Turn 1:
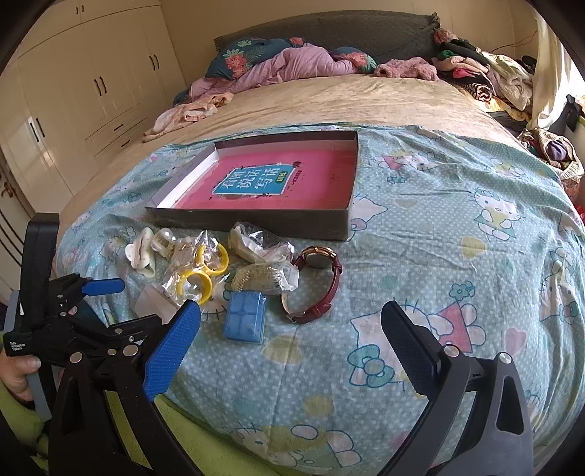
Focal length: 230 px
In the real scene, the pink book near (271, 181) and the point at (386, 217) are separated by 17.5 centimeters, point to point.
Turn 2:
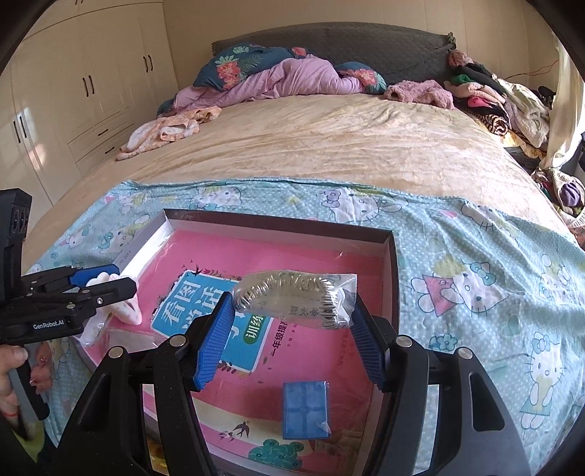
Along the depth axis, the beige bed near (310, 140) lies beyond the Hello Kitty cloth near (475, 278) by 32.7 centimeters.
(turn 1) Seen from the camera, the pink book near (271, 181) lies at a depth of 32.8 centimeters.
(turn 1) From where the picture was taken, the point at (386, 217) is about 24.0 centimeters away.
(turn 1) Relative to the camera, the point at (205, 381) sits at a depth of 16.3 centimeters.
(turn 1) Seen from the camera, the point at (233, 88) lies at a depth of 124.9 centimeters.
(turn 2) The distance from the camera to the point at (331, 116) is 67.8 centimeters.
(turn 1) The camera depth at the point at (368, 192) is 28.3 centimeters.
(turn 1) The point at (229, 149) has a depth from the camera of 43.8 centimeters.
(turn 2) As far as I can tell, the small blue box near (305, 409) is 11.2 centimeters from the camera.
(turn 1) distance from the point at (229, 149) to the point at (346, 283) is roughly 37.7 centimeters
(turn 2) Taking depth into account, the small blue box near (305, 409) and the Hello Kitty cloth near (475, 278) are 22.1 centimeters apart.
